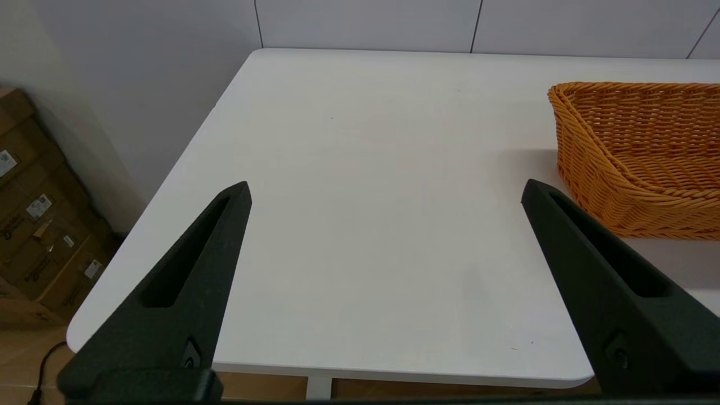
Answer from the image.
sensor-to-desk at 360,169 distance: 43.4 centimeters.
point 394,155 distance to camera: 45.5 centimeters.
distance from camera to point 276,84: 58.5 centimeters.
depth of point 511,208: 39.1 centimeters.
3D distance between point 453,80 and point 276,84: 29.4 centimeters.
